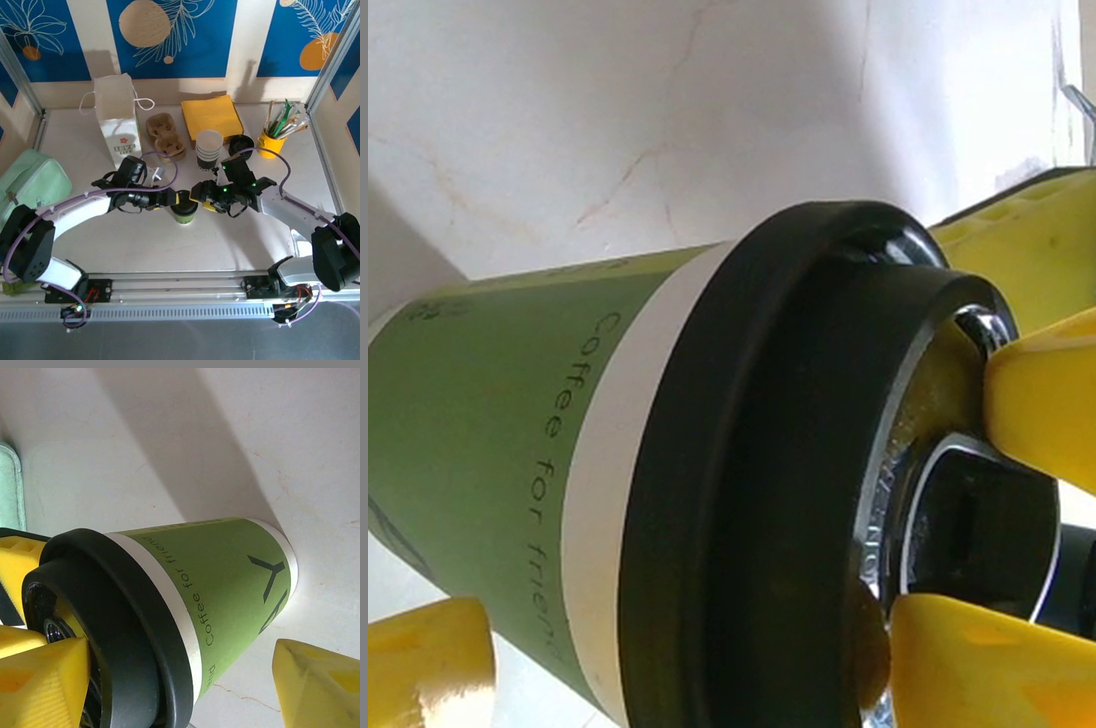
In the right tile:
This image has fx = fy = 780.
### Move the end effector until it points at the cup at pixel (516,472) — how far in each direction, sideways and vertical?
2.3 cm left and 1.1 cm up to line up with the cup at pixel (516,472).

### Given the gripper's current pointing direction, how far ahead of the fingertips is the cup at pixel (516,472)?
Around 1.9 cm to go.

